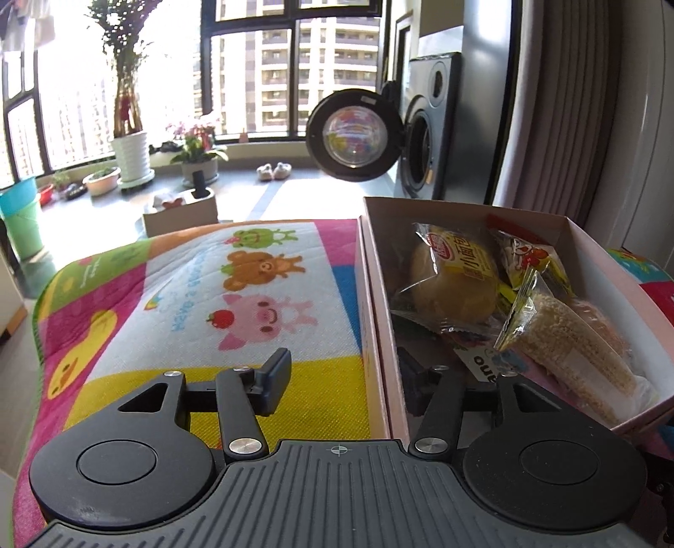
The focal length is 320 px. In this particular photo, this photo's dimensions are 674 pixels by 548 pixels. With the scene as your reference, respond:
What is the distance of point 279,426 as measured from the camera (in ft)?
0.49

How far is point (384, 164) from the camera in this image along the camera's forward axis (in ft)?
5.23

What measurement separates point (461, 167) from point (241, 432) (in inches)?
41.20

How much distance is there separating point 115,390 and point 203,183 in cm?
94.2

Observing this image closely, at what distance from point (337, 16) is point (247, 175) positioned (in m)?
1.34

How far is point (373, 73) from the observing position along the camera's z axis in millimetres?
2090

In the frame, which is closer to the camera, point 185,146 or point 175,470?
point 175,470

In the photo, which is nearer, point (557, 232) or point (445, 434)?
point (445, 434)

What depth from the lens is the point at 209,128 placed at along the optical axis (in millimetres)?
1919

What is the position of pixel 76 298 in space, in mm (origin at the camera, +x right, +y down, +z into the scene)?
(-349, 28, 311)

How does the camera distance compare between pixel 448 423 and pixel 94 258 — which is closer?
pixel 448 423

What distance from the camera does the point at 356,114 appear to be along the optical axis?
1.47m

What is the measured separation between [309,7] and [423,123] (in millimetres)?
1390

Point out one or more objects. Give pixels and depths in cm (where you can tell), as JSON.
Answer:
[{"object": "low stand", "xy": [181, 211], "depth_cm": 85.1}, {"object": "colourful play mat", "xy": [211, 295], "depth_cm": 23.1}, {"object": "yellow-red packet", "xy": [531, 257], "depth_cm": 19.3}, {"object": "teal bucket", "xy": [21, 211]}, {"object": "bun packet", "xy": [455, 274], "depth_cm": 17.4}]

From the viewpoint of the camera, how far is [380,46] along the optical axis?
6.239 feet

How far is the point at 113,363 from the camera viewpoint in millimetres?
173

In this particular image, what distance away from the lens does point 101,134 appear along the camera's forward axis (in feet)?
6.84

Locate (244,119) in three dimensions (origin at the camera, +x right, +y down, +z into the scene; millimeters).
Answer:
(-757, -1259, 2229)
